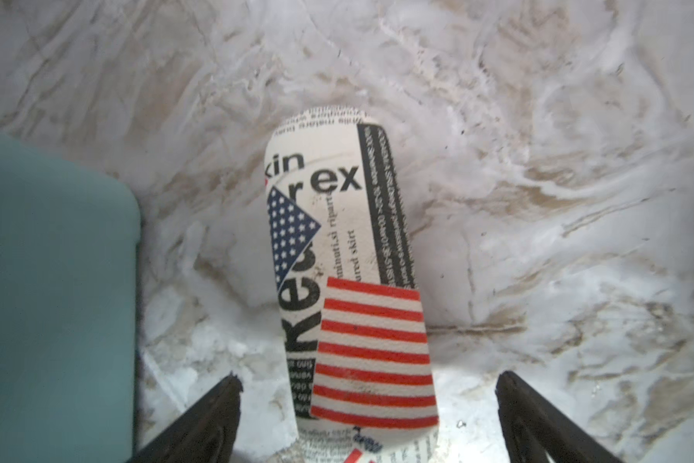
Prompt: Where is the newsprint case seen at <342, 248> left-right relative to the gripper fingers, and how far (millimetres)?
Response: 11 mm to the left.

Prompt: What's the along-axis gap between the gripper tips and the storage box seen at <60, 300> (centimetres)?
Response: 2.5 cm.

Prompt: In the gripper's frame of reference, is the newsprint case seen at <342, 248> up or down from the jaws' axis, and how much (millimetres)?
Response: 35 mm up.

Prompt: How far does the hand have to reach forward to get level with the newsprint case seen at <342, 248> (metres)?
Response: 0.035 m.

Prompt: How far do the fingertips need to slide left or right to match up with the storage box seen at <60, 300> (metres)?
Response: 0.129 m to the left.

